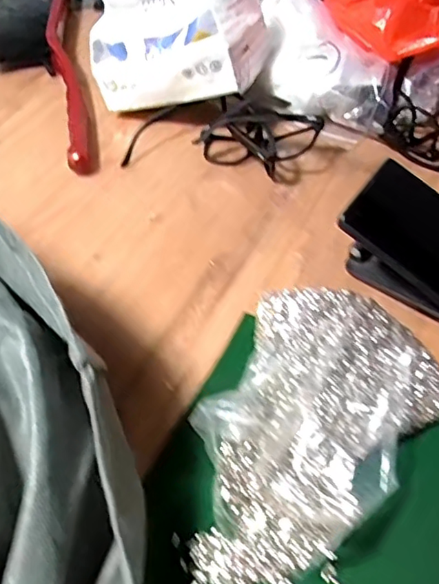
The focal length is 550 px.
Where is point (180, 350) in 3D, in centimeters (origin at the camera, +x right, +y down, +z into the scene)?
(-2.8, 4.3, 40.8)

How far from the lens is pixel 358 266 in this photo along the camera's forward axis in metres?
0.434

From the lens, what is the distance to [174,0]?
1.656 ft

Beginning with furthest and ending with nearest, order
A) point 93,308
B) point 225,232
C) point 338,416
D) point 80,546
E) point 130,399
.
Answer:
1. point 225,232
2. point 93,308
3. point 130,399
4. point 338,416
5. point 80,546

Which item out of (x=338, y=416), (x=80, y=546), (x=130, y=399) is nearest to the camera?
(x=80, y=546)

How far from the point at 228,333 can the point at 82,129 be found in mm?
269

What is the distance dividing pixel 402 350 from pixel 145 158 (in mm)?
308

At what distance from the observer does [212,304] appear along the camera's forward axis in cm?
43.1

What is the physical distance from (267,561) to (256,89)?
1.422ft

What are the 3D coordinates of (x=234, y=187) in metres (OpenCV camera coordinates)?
(0.014, -0.098, 0.514)

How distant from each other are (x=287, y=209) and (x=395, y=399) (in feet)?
0.671

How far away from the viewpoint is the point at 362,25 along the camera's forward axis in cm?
54.0

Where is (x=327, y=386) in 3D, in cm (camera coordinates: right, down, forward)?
(6.9, 6.0, 35.6)

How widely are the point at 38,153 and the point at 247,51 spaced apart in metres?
0.227

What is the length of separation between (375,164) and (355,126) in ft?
0.173

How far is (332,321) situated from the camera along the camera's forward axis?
1.223 feet

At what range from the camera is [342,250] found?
1.465 feet

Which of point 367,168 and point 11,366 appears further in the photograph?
point 367,168

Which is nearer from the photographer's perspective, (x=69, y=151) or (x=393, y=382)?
(x=393, y=382)

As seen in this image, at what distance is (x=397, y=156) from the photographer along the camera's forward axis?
0.524 m

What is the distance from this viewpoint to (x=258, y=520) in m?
0.332

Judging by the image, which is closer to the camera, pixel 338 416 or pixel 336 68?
pixel 338 416

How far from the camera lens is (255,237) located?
1.545ft
